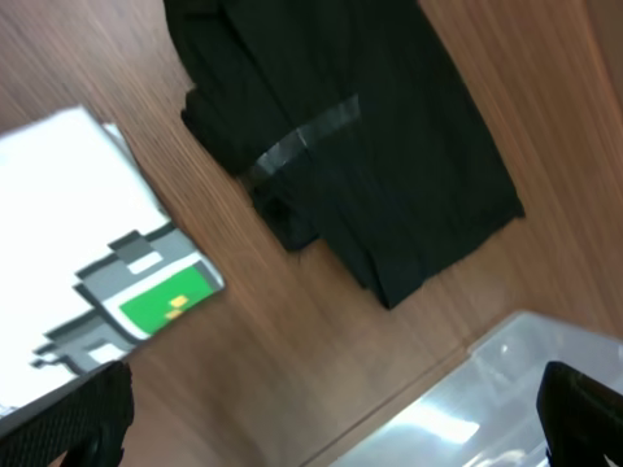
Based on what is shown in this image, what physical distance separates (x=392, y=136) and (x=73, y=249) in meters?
0.208

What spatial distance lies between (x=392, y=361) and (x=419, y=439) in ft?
0.274

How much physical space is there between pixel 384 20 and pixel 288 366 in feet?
0.858

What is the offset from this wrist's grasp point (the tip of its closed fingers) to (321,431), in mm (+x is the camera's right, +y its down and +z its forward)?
(3, 131, 256)

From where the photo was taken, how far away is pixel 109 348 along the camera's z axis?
0.277 metres

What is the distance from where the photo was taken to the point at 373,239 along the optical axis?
11.09 inches

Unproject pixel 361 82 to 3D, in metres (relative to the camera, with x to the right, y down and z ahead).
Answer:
(0.032, -0.098, 0.270)

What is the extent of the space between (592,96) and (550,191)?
0.094 metres

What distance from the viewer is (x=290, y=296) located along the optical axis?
0.327 metres

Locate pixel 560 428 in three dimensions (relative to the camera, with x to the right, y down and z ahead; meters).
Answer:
(0.051, 0.041, 0.083)

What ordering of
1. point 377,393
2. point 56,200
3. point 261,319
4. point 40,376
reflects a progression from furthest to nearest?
point 377,393
point 261,319
point 40,376
point 56,200

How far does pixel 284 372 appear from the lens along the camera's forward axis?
13.20 inches

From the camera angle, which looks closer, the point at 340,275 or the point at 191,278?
the point at 191,278

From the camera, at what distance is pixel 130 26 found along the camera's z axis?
0.906 ft

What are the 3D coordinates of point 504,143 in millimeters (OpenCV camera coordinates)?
(165, -77, 349)

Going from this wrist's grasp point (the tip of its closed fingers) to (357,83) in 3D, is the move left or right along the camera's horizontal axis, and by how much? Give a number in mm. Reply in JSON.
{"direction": "right", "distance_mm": 25}

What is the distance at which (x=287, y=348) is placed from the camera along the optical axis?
33.3 centimetres

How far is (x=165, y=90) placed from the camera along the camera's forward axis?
286 mm

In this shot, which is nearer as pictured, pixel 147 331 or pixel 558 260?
pixel 147 331

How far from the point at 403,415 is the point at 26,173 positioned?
331 mm

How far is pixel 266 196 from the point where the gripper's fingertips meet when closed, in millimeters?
182

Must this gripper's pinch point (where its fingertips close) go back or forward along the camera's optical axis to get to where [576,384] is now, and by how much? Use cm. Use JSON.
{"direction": "back", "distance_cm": 1.7}

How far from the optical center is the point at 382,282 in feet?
0.943

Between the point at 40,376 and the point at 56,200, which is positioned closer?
the point at 56,200

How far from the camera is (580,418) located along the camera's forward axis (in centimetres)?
7.6

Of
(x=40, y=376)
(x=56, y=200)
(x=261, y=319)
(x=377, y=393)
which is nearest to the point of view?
(x=56, y=200)

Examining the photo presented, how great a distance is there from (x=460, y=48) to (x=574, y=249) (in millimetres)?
217
